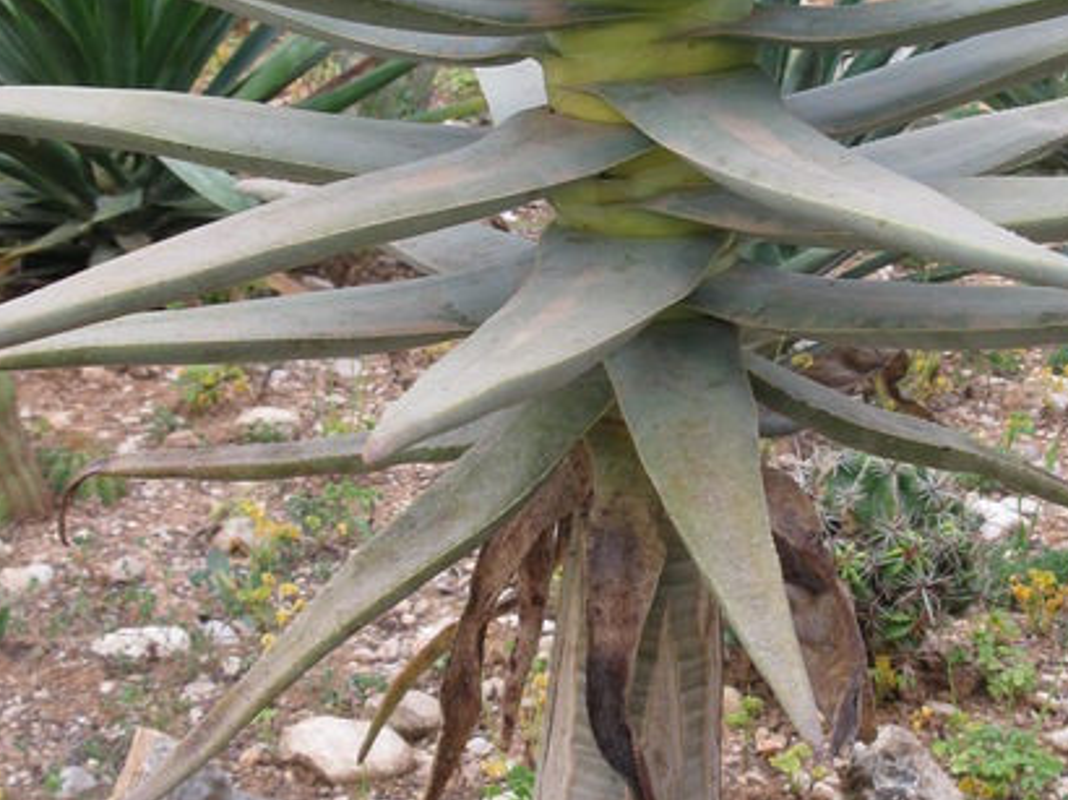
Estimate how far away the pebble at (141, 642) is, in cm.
278.7
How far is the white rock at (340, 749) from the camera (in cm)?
253.9
